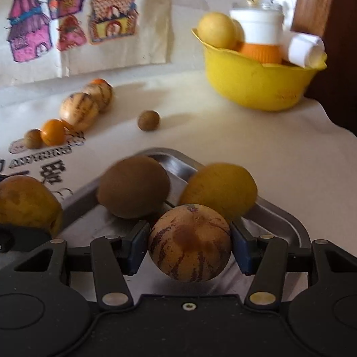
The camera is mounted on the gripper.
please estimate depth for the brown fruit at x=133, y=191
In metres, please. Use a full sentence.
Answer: From where the picture was taken, the brown fruit at x=133, y=191 is about 0.201 metres away.
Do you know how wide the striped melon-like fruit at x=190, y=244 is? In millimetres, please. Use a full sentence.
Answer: A grasp on the striped melon-like fruit at x=190, y=244 requires a jaw opening of about 44 millimetres.
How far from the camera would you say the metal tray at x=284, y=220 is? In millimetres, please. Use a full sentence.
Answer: The z-distance from the camera to the metal tray at x=284, y=220 is 210 millimetres.
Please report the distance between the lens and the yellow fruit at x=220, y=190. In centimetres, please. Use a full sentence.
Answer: Looking through the camera, the yellow fruit at x=220, y=190 is about 19.2 centimetres away.
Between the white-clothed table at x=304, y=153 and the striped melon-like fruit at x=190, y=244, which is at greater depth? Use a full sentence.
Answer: Between the white-clothed table at x=304, y=153 and the striped melon-like fruit at x=190, y=244, the more distant from the lens is the white-clothed table.
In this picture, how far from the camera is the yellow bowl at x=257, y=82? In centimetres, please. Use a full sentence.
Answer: In this image, the depth of the yellow bowl at x=257, y=82 is roughly 31.7 centimetres.
